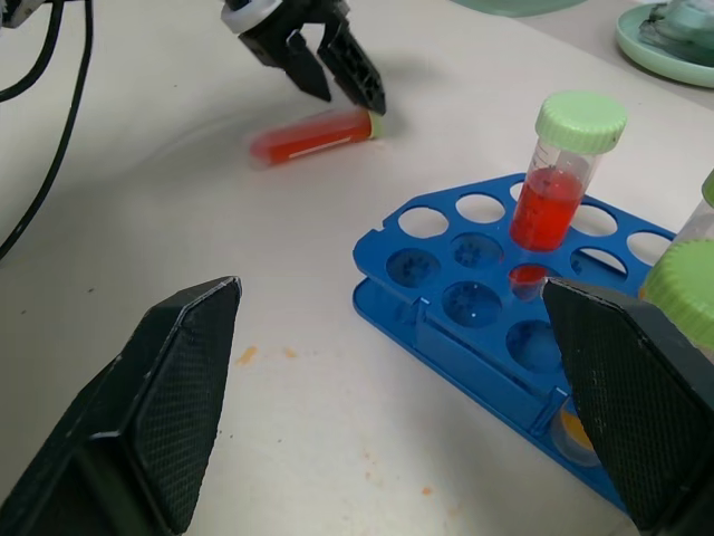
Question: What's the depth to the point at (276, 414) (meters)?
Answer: 0.23 m.

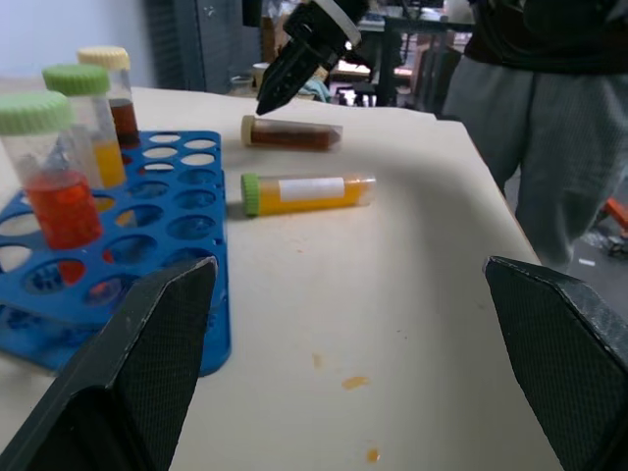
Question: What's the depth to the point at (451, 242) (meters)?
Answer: 0.31 m.

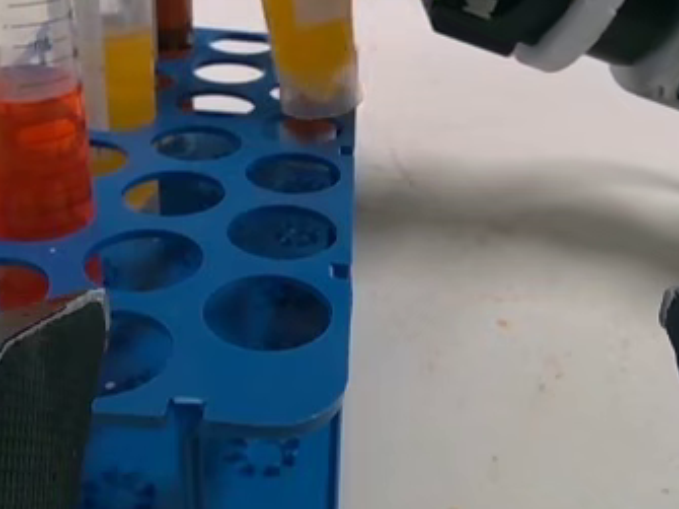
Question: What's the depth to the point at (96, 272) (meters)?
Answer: 0.20 m.

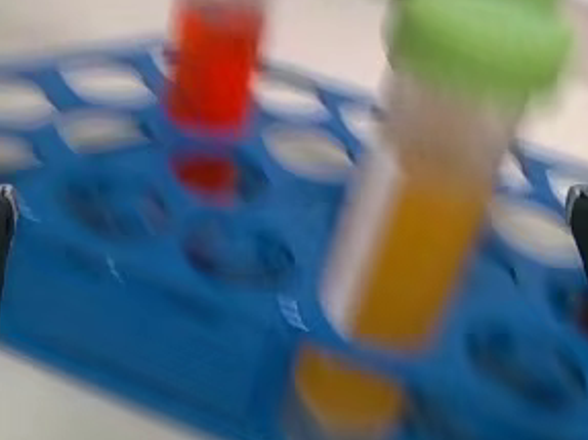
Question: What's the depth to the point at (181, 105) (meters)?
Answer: 0.24 m.

